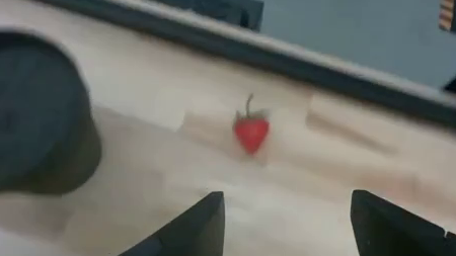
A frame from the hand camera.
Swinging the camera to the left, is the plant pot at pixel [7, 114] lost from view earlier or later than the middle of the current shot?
later
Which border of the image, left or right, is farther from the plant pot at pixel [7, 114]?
right
